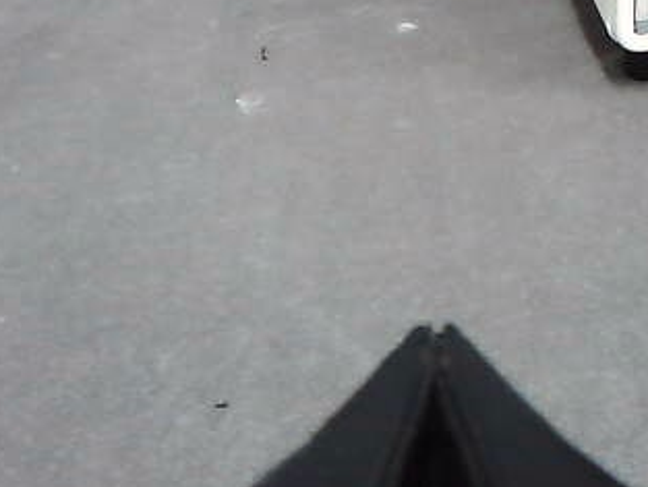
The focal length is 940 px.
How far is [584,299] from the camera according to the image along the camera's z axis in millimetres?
308

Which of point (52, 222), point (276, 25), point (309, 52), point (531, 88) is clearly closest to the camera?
point (52, 222)

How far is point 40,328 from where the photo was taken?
0.342m

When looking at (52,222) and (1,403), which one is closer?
(1,403)

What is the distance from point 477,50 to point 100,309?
0.741 ft

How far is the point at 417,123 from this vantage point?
1.356 feet

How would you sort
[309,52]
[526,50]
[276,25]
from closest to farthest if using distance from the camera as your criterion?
[526,50], [309,52], [276,25]

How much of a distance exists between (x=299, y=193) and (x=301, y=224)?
0.067 feet

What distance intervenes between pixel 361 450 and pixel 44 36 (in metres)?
0.499

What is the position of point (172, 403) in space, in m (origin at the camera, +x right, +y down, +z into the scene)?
(-0.046, 0.049, 0.303)

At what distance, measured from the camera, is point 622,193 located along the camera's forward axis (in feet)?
1.144

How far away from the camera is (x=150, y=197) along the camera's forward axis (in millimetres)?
397

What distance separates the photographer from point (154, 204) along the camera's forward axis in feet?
1.288

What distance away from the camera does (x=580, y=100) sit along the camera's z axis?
40.7cm

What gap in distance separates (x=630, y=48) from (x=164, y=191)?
20.6 cm

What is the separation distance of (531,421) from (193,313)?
0.800 ft

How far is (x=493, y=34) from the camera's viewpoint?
1.547 ft

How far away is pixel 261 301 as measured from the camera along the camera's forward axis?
1.096 ft

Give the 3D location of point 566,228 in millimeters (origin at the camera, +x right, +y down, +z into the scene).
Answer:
(89, -5, 338)

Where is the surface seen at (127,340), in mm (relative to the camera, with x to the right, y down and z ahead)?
(-65, 32, 330)

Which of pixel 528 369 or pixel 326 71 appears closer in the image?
pixel 528 369

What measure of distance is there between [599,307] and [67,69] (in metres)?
0.323
